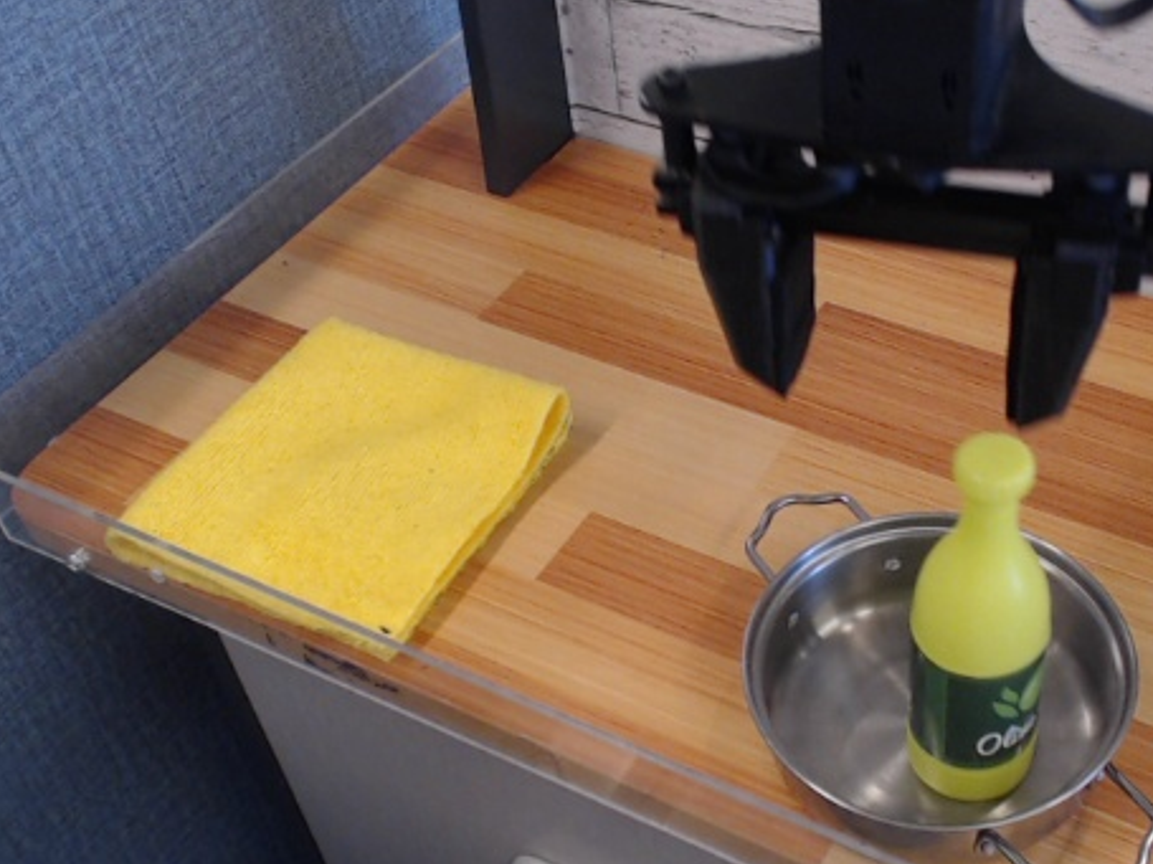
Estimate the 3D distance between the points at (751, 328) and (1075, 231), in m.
0.07
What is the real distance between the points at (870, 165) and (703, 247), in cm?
4.1
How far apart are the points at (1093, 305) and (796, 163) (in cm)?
6.4
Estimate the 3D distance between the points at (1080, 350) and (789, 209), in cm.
6.2
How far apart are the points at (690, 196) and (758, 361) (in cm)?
3.8
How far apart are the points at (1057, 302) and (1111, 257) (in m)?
0.01
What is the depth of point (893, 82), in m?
0.26
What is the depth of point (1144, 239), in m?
0.28
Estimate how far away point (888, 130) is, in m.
0.27
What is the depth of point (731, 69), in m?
0.29
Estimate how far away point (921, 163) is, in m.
0.27
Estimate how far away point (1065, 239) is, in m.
0.28
